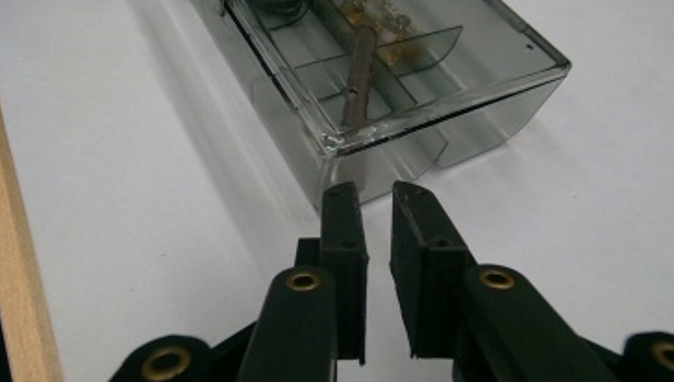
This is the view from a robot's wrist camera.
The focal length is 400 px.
How far away from the viewer does the dark rod seen at 360,76 sit in centimetres?
=> ~18.3 centimetres
How far away from the viewer does the spot at 149,58 sit in centimetres?
=> ~20.0 centimetres
How far away from the viewer does the spot at 554,104 sit in centimetres?
=> ~23.0 centimetres
How far away from the viewer does the spot at 584,69 sit in centimetres?
=> ~25.5 centimetres
How far away from the viewer does the spot at 102,241 sit in centimetres?
=> ~14.7 centimetres
How far away from the viewer does the spot at 502,23 sit in centimetres?
=> ~19.0 centimetres
Depth comparison between the spot at 558,62 and the spot at 536,149: which is farther?
=> the spot at 536,149
How far do you reckon the spot at 584,69 is from the dark rod seen at 360,76 in centimetres?
=> ~16.7 centimetres
